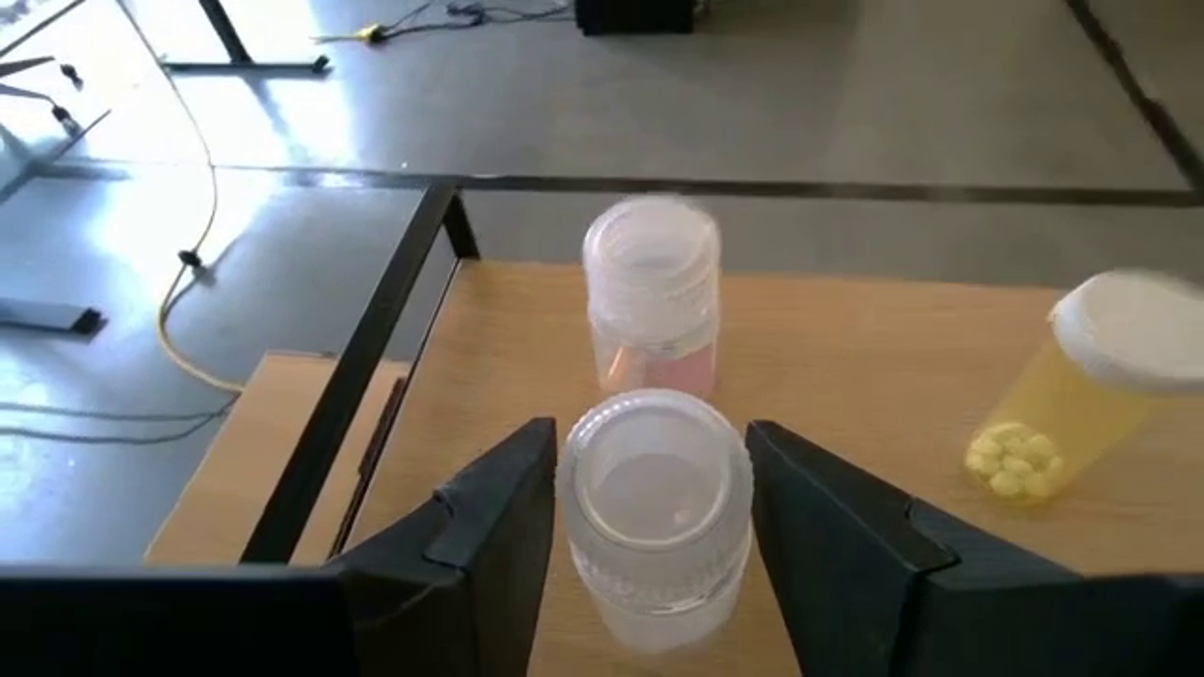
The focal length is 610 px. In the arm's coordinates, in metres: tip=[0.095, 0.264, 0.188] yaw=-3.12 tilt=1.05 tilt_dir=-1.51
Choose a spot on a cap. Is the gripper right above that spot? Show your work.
Cap: at (587, 546)
Going straight down, the gripper lands at: (662, 449)
Gap right in the image ~ -0.013 m
Gap up in the image ~ -0.018 m
Image right, in the arm's axes = (cos(yaw), sin(yaw)) = (cos(-3.12), sin(-3.12)) = (-1.000, -0.022)
Image up, in the arm's axes = (-sin(yaw), cos(yaw)) = (0.022, -1.000)
Move = gap right * image right + gap up * image up = -0.013 * (-1.000, -0.022) + (-0.018) * (0.022, -1.000) = (0.013, 0.018) m
New position = tip + move = (0.095, 0.264) + (0.013, 0.018) = (0.108, 0.282) m
Length of the move = sqrt(0.013**2 + 0.018**2) = 0.022 m
Lined up (within 0.02 m)? 0.022 >= 0.02, so no
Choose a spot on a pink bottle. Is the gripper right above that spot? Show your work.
Pink bottle: at (651, 292)
Going straight down, the gripper lands at: (662, 449)
Gap right in the image ~ 0.000 m
Gap up in the image ~ 0.040 m
Image right, in the arm's axes = (cos(yaw), sin(yaw)) = (cos(-3.12), sin(-3.12)) = (-1.000, -0.022)
Image up, in the arm's axes = (-sin(yaw), cos(yaw)) = (0.022, -1.000)
Move = gap right * image right + gap up * image up = 0.000 * (-1.000, -0.022) + 0.040 * (0.022, -1.000) = (0.001, -0.040) m
New position = tip + move = (0.095, 0.264) + (0.001, -0.040) = (0.096, 0.224) m
Length of the move = sqrt(0.001**2 + (-0.040)**2) = 0.040 m
Lined up (within 0.02 m)? 0.040 >= 0.02, so no
